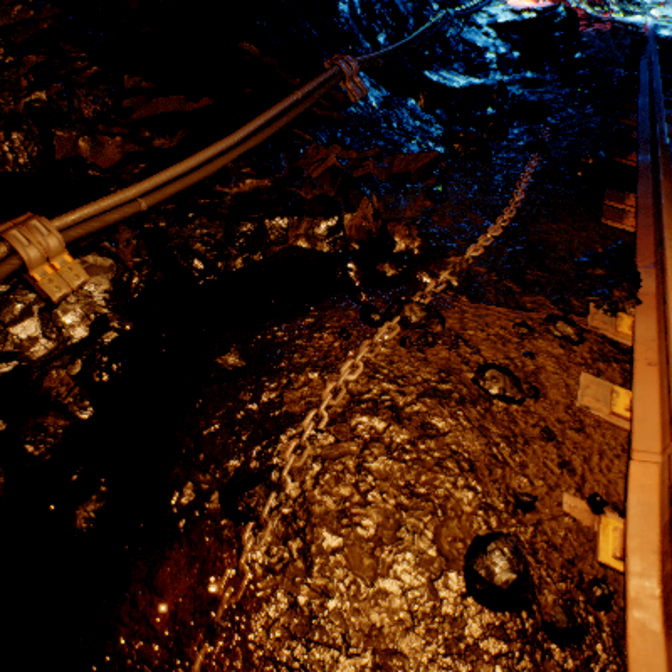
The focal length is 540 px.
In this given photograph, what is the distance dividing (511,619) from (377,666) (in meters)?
0.44

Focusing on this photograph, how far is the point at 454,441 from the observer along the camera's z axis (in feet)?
7.09

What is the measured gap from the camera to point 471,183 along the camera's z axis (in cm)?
399

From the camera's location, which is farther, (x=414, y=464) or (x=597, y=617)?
(x=414, y=464)

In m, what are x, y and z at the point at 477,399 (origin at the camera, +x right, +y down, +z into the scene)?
(0.59, 0.26, 2.35)

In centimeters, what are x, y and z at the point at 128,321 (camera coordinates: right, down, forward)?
(-93, -7, 233)

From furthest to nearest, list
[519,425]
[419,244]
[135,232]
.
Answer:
[419,244] → [135,232] → [519,425]

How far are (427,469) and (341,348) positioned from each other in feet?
2.16

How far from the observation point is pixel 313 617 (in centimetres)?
159

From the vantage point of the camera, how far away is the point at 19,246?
207 cm

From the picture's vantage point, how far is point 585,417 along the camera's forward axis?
94.5 inches

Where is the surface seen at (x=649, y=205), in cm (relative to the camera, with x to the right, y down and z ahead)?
(218, -93, 392)

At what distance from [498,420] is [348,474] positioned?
71 centimetres

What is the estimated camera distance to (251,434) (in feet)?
6.59

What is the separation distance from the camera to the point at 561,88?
255 inches

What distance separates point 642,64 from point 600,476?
7.69 metres

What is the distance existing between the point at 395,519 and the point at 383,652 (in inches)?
15.9

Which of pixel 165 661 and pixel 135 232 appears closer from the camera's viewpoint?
pixel 165 661

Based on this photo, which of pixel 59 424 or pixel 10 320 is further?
pixel 10 320

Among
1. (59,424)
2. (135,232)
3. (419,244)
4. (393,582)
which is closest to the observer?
(393,582)

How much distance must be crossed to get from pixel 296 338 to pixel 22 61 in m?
2.22

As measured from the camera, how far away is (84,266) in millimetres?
2320

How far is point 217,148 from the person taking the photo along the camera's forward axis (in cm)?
302
